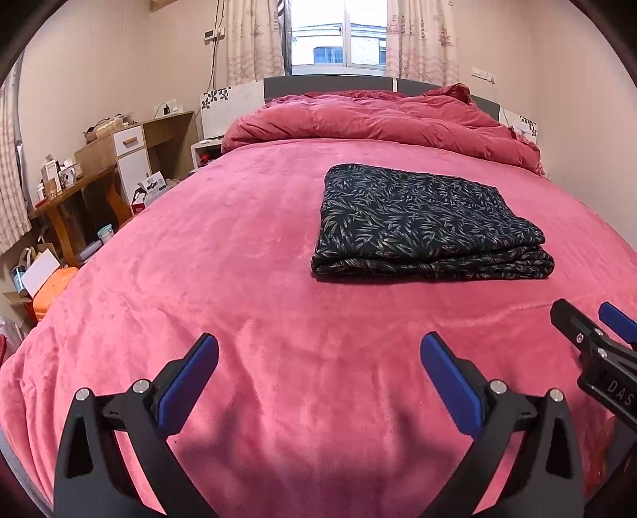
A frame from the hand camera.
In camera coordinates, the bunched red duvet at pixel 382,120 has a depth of 35.0 inches.
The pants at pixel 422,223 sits 9.1 inches from the camera.
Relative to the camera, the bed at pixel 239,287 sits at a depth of 8.9 inches.
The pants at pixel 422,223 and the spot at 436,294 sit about 2.9 inches from each other.
